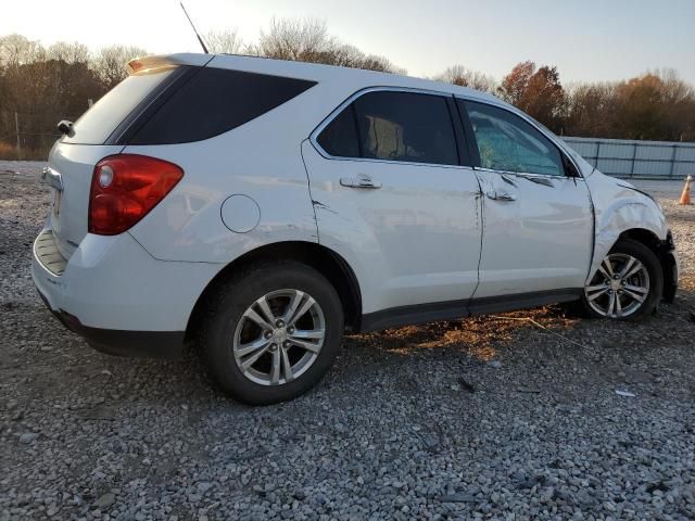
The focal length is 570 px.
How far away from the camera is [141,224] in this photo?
2.66 meters

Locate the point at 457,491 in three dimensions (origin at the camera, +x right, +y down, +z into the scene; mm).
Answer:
(489, 1024, 2510)

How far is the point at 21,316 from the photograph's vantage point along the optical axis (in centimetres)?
433

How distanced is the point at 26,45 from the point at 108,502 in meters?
41.7

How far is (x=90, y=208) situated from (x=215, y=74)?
0.95 m

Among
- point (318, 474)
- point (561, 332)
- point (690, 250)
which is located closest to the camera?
point (318, 474)

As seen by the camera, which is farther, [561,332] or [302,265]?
[561,332]

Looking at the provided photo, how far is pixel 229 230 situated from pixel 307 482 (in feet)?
4.09

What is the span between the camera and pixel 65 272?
2.79 m

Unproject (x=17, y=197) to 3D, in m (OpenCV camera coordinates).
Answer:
(-6.35, -1.22, 10.90)

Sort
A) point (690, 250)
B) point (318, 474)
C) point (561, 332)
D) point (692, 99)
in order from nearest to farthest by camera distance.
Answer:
point (318, 474)
point (561, 332)
point (690, 250)
point (692, 99)

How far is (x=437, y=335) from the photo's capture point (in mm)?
4406

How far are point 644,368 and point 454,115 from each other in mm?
2204

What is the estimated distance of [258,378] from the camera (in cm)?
312

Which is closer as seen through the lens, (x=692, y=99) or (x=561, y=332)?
(x=561, y=332)

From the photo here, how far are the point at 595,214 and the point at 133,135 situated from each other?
10.8ft

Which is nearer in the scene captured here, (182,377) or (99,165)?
(99,165)

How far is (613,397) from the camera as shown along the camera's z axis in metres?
3.48

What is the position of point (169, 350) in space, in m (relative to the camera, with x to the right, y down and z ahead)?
(-0.90, 0.45, 2.86)

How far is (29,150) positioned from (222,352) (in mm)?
29139

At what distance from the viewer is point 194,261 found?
9.05ft

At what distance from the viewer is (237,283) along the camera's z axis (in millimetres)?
2910

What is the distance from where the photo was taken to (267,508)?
235 cm
